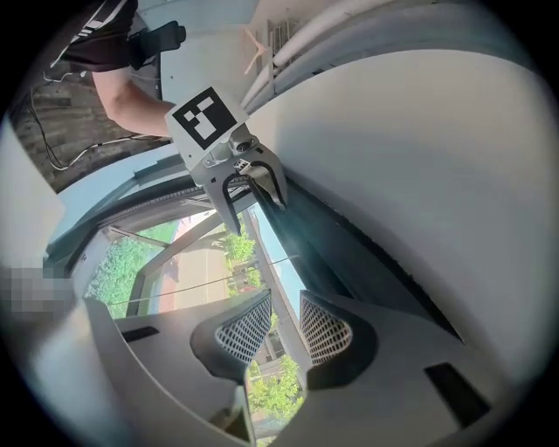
- Is the distance from the camera to the spot at (362,147) smaller than the distance from the camera to the spot at (313,177)? Reply YES or NO.
- YES
- Is the distance from the camera to the spot at (337,157) smaller than the distance from the camera to the spot at (302,135)? Reply YES or NO.
- YES
- Is the distance from the camera to the spot at (368,185) smaller than the distance from the camera to the spot at (270,118)? Reply YES or NO.
- YES
- The spot at (349,190) — depth, in meters?
- Approx. 0.205m
- how far is the spot at (368,185) from the spot at (270,118) in real life
I need it in meters.
- Approx. 0.477m
- Can you estimate how far the spot at (337,157) is from the spot at (302,135), in meters?
- Approx. 0.132m
- Work out how far the spot at (362,147) is from the spot at (349,190). I need it in meters.
- Approx. 0.072m
